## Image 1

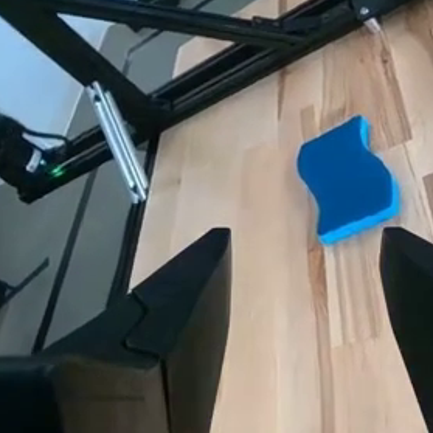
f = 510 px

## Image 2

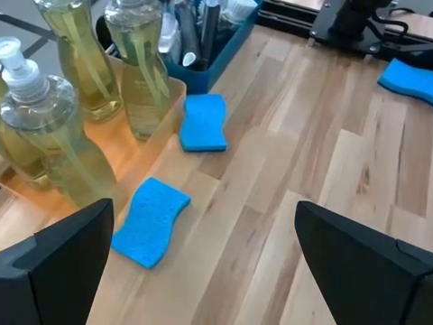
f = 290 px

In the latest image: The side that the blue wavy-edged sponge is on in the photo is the left.
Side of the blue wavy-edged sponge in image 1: right.
